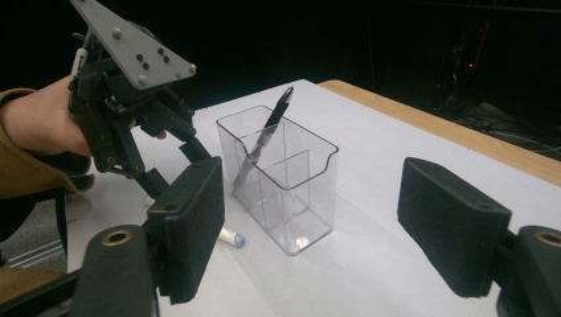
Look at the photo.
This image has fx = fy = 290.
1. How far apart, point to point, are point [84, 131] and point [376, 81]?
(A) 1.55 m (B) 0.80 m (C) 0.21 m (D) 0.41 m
(A) 1.55 m
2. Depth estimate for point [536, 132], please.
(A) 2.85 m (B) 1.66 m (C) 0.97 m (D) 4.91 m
(B) 1.66 m
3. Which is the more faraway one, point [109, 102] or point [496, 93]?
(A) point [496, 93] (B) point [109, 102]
(A) point [496, 93]
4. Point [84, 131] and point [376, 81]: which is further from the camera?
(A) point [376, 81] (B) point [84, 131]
(A) point [376, 81]
